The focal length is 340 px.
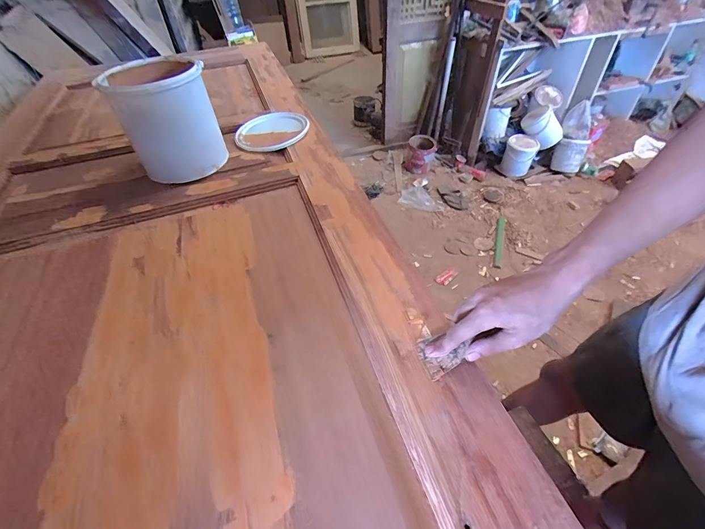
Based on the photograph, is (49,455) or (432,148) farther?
(432,148)

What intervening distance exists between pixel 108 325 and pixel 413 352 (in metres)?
0.41

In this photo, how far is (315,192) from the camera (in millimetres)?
651

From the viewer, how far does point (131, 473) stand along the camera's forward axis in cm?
34.4

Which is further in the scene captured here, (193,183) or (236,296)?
(193,183)

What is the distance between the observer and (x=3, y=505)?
0.33 meters

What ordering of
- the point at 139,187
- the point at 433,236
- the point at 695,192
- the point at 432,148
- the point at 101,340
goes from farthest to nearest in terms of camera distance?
1. the point at 432,148
2. the point at 433,236
3. the point at 139,187
4. the point at 101,340
5. the point at 695,192

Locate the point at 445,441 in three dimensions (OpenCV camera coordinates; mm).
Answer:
(92, 176, 340)

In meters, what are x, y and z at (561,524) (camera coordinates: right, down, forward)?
(0.177, 0.220, 0.291)

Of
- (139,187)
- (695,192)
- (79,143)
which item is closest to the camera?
(695,192)

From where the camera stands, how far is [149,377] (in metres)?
0.41

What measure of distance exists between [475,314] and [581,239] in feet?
0.44

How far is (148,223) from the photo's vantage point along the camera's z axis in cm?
62.8

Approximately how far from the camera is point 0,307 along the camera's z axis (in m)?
0.52

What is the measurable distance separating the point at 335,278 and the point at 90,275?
390 mm

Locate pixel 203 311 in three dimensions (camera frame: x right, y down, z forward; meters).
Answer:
(-0.209, 0.066, 0.483)

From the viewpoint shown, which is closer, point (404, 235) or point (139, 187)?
point (139, 187)

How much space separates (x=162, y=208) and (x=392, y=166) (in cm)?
199.9

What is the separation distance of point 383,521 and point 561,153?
8.135 feet

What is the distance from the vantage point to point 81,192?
2.350 feet

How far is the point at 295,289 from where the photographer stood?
1.635 feet

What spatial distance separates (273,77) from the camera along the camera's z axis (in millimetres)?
1128

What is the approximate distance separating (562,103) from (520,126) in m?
0.32
